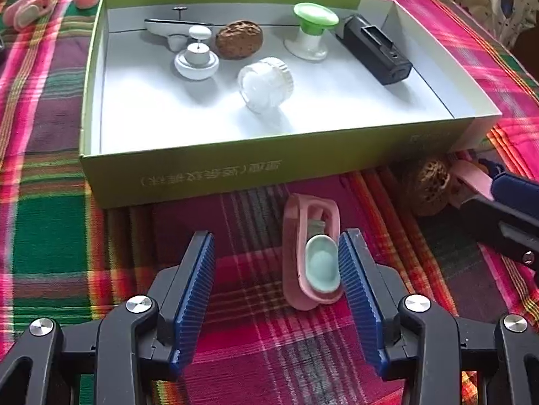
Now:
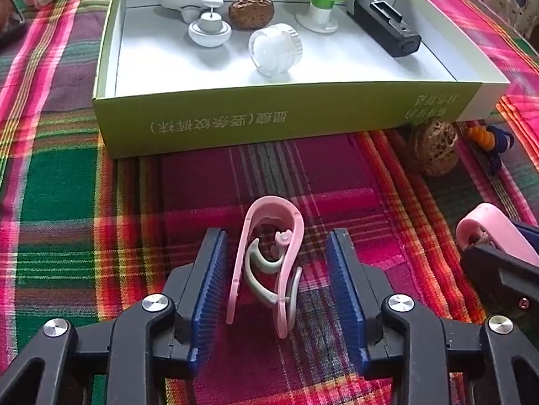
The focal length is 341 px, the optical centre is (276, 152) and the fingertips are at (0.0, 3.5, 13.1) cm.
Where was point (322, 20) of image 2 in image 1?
[311, 46]
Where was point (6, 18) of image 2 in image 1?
out of view
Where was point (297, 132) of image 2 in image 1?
[289, 177]
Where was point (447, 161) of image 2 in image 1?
[439, 202]
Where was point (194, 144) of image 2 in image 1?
[185, 194]
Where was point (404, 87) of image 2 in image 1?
[397, 129]
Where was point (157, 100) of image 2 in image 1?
[147, 156]
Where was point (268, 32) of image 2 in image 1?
[258, 68]
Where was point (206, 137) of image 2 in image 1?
[197, 187]
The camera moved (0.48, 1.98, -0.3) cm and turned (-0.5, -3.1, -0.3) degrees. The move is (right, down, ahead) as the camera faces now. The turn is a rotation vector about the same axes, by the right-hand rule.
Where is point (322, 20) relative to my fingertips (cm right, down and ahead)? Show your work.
Match in image 1: (311, 46)
Lens distortion: too large to triangulate
Depth ≈ 23.3 cm
Right of the camera ≈ 3.3 cm
Down from the camera ≈ -9.6 cm
Offset = (right, down, depth) − fingertips = (3.3, -9.6, 23.3) − (0.0, 3.5, 13.1) = (3.3, -13.1, 10.2) cm
Would closing now pinch that exact spot? no
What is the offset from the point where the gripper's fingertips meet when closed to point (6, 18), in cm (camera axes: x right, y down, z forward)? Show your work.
Match in image 1: out of view, so can't triangulate
Depth ≈ 18.4 cm
Right of the camera ≈ -20.6 cm
Down from the camera ≈ -10.2 cm
Offset = (right, down, depth) − fingertips = (-20.6, -10.2, 18.4) − (0.0, 3.5, 13.1) = (-20.6, -13.7, 5.3) cm
Would closing now pinch that exact spot? no
